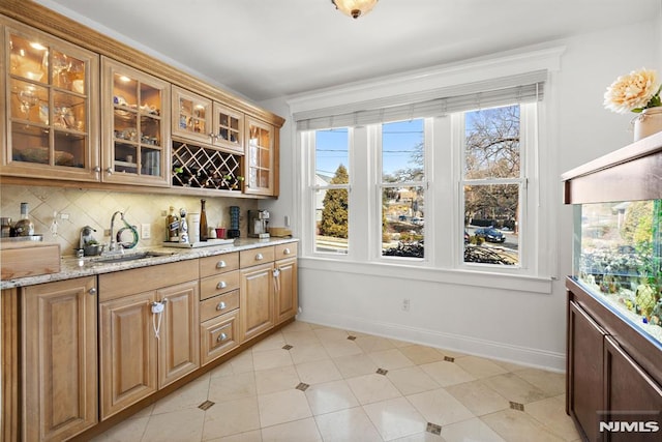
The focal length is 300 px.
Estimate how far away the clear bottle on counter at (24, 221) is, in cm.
175.3
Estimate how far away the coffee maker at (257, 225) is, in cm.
351.9
